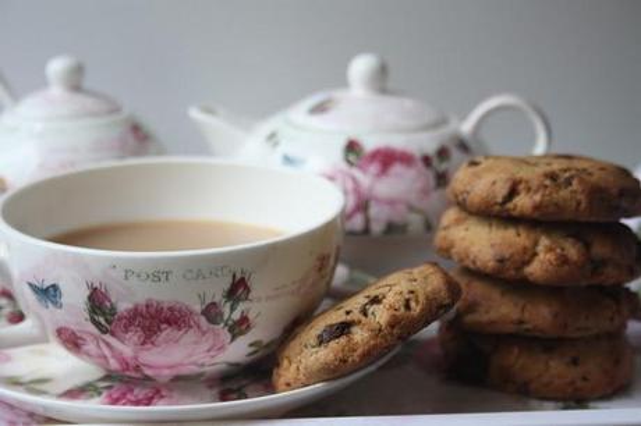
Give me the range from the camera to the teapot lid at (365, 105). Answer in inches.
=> About 25.3 in
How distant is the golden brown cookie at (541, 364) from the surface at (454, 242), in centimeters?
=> About 5.9 cm
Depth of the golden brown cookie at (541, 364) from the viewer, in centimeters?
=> About 51.9 cm
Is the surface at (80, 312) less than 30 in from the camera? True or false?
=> True
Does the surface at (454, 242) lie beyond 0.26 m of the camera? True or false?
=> True
